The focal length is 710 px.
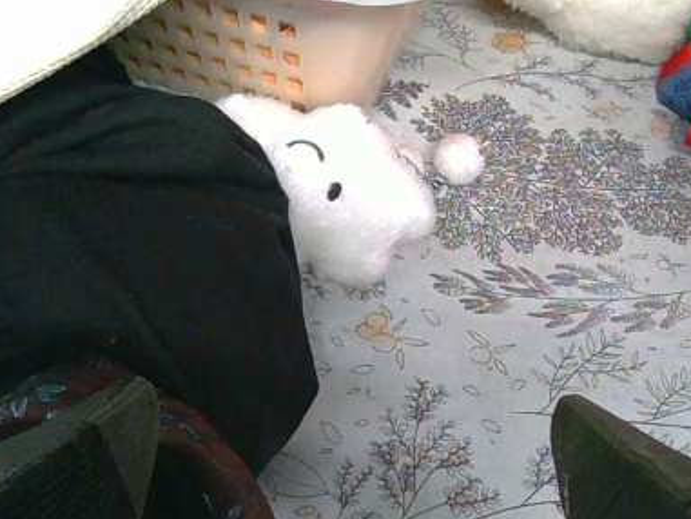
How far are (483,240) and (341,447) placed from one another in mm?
112

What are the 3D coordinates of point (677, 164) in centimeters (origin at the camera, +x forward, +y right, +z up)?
(33.2, 15.6, 4.5)

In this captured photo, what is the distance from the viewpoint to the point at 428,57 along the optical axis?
14.99 inches

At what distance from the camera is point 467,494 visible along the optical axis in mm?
236

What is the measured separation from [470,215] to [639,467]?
216mm

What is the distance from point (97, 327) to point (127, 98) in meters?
0.077

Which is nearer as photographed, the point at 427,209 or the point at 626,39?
the point at 427,209

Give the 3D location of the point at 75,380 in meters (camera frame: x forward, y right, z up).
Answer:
(0.173, -0.067, -0.030)

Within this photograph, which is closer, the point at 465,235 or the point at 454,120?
the point at 465,235

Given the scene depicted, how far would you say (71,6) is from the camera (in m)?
0.185

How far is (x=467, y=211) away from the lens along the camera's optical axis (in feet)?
1.030

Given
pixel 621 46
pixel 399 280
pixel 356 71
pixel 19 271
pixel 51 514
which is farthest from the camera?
pixel 621 46

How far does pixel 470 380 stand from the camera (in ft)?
0.864

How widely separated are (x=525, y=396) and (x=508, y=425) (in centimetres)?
1.4

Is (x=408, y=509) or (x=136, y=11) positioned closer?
(x=136, y=11)

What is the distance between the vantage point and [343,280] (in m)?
0.271

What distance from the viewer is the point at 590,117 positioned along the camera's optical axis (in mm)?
352

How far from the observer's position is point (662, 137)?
34.3 cm

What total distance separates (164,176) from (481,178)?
16.4 cm

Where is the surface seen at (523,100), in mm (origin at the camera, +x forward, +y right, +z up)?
(360, 89, 79)

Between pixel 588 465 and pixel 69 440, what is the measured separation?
0.089 meters

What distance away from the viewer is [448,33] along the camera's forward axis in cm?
39.2

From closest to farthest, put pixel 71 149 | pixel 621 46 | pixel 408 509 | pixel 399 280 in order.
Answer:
pixel 71 149
pixel 408 509
pixel 399 280
pixel 621 46
